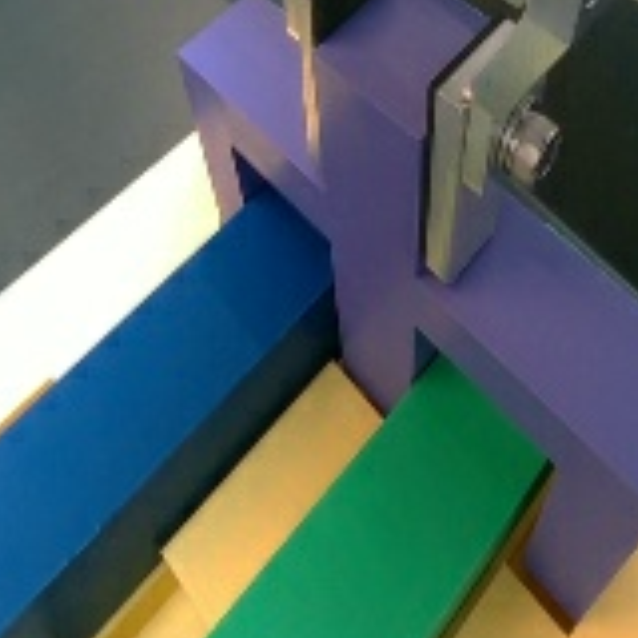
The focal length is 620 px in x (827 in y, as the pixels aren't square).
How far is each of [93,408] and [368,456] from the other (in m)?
0.08

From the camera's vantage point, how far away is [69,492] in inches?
6.55

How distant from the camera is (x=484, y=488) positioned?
158mm

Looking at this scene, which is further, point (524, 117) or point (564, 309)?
point (564, 309)

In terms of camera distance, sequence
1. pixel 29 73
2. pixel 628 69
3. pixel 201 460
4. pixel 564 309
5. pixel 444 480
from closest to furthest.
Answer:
pixel 564 309
pixel 444 480
pixel 201 460
pixel 628 69
pixel 29 73

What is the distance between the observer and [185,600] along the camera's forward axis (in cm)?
20.5

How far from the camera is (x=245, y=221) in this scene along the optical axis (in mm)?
199

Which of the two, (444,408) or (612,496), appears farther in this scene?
(444,408)

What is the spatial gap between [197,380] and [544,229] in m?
0.10

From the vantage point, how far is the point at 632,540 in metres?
0.13

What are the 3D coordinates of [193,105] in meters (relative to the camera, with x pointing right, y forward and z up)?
(-0.039, 0.199, 0.050)

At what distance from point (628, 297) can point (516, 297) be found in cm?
2.5

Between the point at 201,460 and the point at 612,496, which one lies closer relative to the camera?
the point at 612,496

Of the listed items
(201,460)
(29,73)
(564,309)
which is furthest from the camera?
(29,73)

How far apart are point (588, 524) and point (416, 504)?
0.04 meters

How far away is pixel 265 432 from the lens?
0.20 meters

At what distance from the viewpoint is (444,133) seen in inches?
4.47

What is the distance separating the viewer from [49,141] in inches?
13.14

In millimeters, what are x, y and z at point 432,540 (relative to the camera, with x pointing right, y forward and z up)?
(28, 154, -42)

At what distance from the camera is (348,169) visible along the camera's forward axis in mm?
144

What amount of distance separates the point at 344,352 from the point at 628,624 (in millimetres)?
103

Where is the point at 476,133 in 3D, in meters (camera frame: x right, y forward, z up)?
(0.028, 0.109, 0.025)

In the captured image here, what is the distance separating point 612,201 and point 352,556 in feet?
0.62
